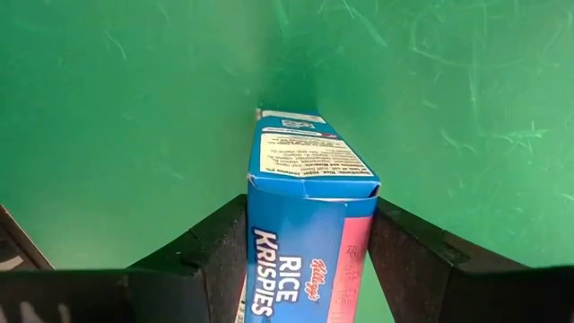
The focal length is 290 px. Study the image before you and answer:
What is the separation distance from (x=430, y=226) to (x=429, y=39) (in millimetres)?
149

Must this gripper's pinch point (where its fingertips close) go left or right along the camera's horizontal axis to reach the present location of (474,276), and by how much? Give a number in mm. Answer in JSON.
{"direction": "right", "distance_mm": 24}

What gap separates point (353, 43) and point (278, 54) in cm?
4.9

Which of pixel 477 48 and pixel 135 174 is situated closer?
pixel 477 48

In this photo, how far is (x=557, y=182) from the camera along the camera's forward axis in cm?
20.4

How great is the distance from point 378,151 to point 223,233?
0.16 metres

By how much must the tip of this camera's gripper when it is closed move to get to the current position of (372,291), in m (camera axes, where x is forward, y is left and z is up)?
(0.136, -0.063, -0.092)

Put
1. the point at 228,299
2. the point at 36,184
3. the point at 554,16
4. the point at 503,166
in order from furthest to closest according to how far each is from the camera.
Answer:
the point at 36,184
the point at 503,166
the point at 554,16
the point at 228,299

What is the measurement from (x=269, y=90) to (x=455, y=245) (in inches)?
6.12

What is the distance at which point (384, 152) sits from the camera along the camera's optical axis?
0.21m

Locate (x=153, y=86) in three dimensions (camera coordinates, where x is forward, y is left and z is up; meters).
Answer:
(0.202, 0.092, 0.051)

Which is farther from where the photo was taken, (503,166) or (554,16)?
(503,166)

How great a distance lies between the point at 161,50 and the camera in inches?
7.64

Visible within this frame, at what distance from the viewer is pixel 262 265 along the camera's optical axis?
8.7 centimetres

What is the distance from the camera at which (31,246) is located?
0.25 m

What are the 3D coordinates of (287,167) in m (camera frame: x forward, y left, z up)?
(0.091, -0.001, -0.002)

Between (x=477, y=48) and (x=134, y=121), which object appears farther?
(x=134, y=121)

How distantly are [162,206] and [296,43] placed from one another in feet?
0.53

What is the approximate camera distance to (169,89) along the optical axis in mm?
202

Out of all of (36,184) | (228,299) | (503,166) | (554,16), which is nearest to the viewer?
(228,299)

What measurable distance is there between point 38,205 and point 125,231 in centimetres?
7.4

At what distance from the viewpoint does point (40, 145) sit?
0.22 metres

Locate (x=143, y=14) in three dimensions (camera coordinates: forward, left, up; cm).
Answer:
(18.7, 9.2, 9.4)

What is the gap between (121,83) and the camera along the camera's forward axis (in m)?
0.20

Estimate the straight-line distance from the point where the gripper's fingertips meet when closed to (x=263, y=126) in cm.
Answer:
5.0

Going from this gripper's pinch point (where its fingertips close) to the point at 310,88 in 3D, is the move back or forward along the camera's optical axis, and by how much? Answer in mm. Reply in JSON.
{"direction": "forward", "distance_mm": 86}

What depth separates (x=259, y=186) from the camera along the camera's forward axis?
8.3 centimetres
